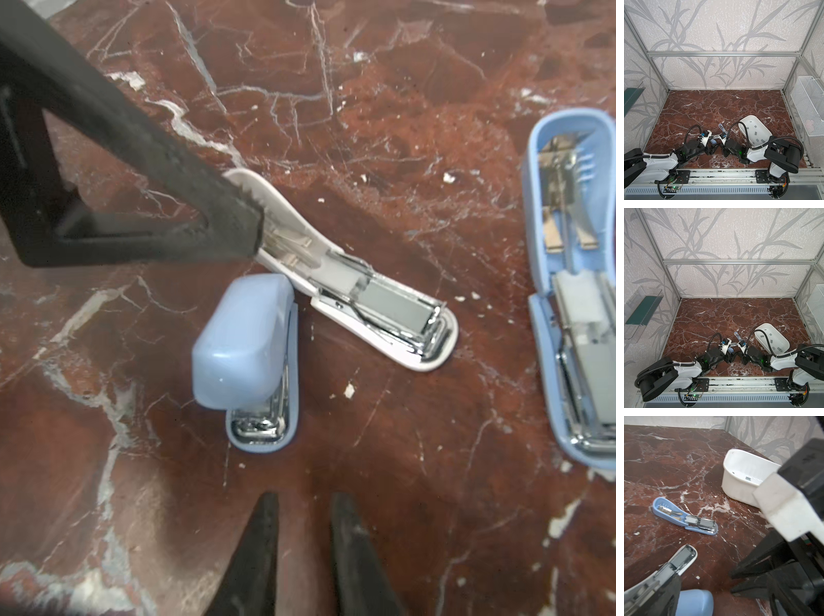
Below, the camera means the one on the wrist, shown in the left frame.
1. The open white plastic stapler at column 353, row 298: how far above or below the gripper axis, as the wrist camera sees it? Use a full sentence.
Measured in the wrist cam image, the open white plastic stapler at column 353, row 298's vertical distance from the end effector's aim line is 3.0cm up.
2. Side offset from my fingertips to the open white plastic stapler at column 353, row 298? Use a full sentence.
With respect to the gripper tips, the lateral displacement of the open white plastic stapler at column 353, row 298 is 2.3cm right.
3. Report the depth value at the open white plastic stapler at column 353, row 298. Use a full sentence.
The distance between the lens and the open white plastic stapler at column 353, row 298 is 13.7cm.
